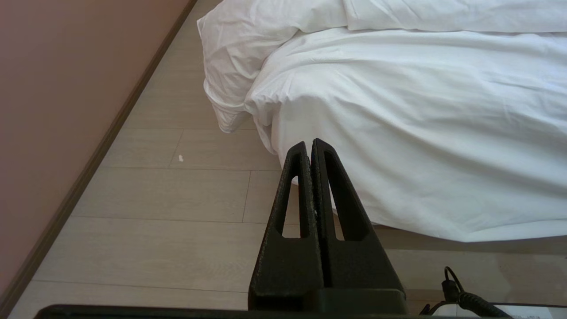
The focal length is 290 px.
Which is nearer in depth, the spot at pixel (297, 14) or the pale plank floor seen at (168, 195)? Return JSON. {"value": "spot at pixel (297, 14)"}
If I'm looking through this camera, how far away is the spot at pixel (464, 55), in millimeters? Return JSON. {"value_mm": 369}
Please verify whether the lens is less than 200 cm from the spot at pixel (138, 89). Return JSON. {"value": true}
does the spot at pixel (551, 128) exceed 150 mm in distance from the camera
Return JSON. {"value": true}
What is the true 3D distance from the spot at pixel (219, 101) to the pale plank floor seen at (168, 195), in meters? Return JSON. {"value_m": 0.495}
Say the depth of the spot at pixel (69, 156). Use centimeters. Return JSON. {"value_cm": 91.7}
